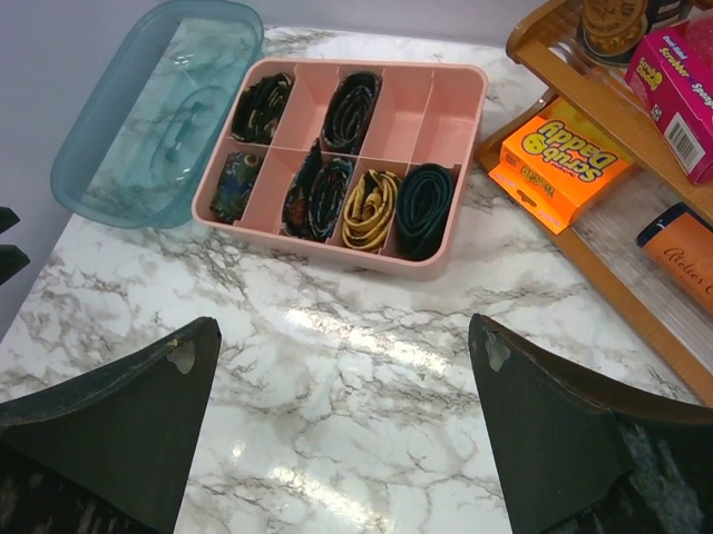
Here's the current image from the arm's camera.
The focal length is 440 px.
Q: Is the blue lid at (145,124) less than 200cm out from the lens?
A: Yes.
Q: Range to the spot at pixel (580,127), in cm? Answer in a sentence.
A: That's 43.5cm.
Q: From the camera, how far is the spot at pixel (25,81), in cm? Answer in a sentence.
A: I'd say 61.4cm.
